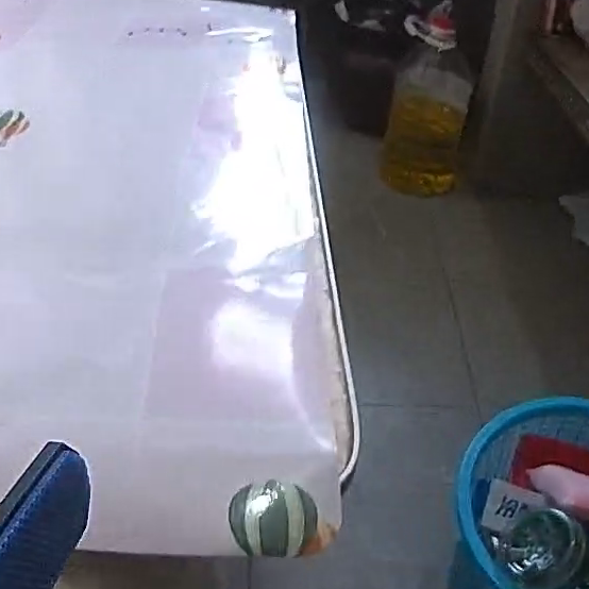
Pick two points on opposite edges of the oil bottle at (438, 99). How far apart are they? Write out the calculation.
Real size ≈ 14.5 cm
Opposite edges: (393, 91), (468, 105)
Size in pixels = √((468 − 393)² + (105 − 91)²) = 76 px
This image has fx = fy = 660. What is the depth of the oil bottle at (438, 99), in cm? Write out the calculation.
Depth = focal length × real size ÷ size in pixels = 660 × 14.5 ÷ 76 = 125.9 cm
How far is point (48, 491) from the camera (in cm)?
9.4
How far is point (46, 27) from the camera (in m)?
0.557
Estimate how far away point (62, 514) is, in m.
0.097
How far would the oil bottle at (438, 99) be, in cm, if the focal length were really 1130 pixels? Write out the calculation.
Depth = focal length × real size ÷ size in pixels = 1130 × 14.5 ÷ 76 = 215.6 cm
